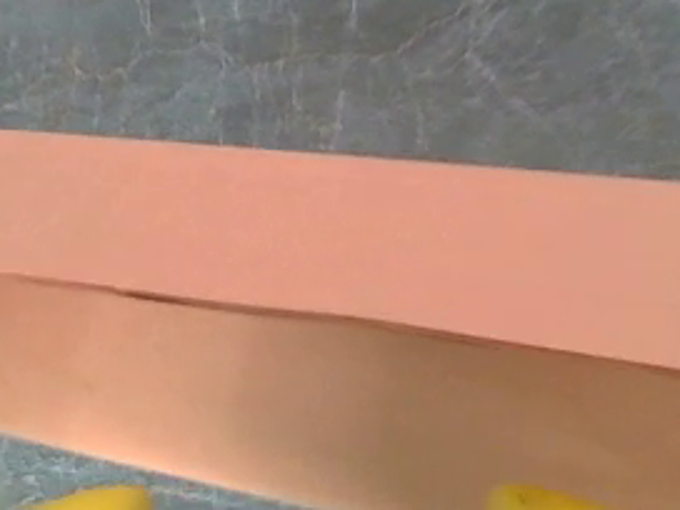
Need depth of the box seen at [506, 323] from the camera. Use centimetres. Roughly 9.5 cm.
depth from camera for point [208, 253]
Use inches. About 4.4 in from the camera.
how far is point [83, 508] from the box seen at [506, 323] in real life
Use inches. approx 1.7 in
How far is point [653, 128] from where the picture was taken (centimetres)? About 22.1 cm from the camera.
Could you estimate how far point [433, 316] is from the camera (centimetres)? The camera is 9.7 cm from point [433, 316].
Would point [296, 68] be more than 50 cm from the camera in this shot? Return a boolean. False
